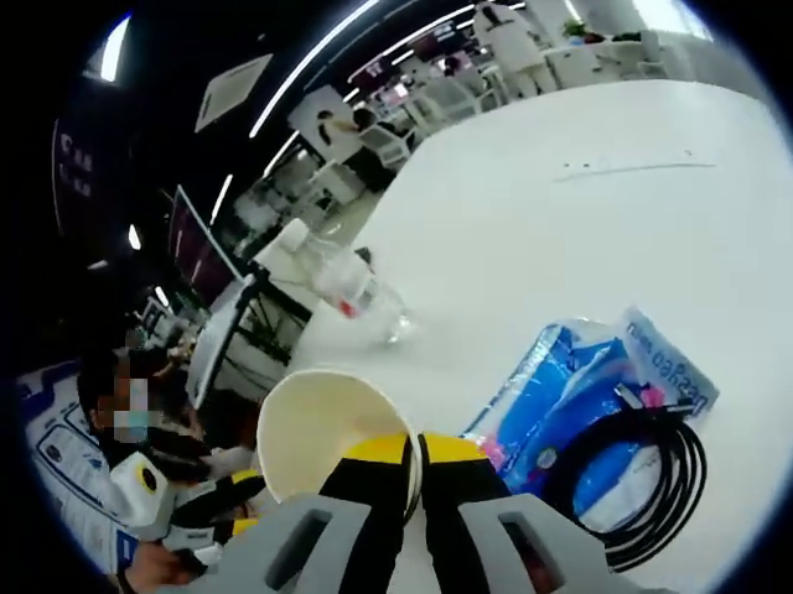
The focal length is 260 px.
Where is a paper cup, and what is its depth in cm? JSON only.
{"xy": [317, 413], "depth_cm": 11.0}
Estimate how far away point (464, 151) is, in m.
0.56
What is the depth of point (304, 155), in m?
3.92
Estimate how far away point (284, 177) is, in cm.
414.0
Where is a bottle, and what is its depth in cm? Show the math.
Pixel: (340, 275)
Endpoints: (324, 300), (363, 261)
Size in pixels = √((363 - 324)² + (300 - 261)²) = 55 px
Actual size ≈ 5.5 cm
Distance from the camera = focal length · actual size / size in pixels = 260 · 5.5 / 55 = 26.0 cm
